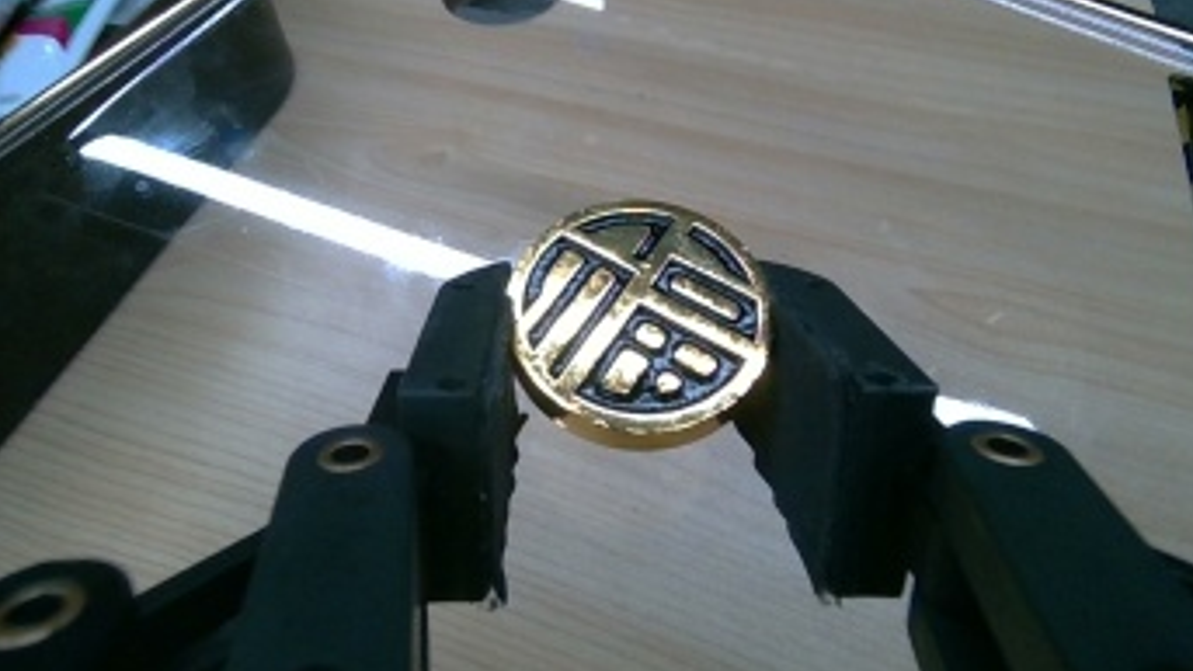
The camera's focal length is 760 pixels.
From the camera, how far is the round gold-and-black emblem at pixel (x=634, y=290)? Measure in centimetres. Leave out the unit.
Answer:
9
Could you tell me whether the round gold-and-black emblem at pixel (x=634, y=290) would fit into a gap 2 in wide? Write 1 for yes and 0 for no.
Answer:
1
